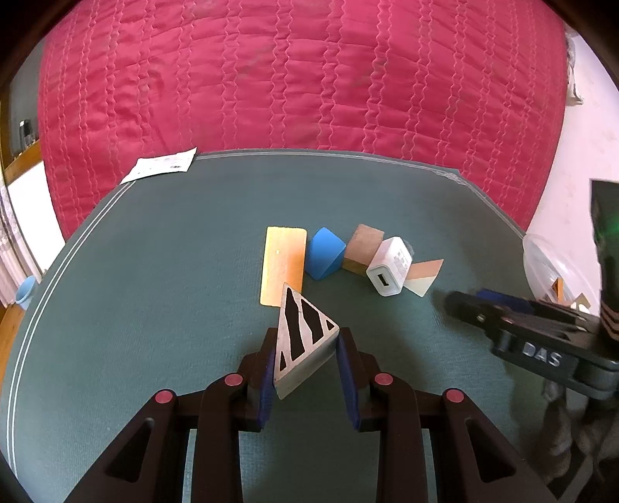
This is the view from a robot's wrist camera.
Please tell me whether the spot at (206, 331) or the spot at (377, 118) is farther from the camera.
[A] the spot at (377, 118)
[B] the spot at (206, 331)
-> A
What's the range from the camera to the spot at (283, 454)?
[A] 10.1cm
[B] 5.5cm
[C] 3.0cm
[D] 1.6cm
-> A
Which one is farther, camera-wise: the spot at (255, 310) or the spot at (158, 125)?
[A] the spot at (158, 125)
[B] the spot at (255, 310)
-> A
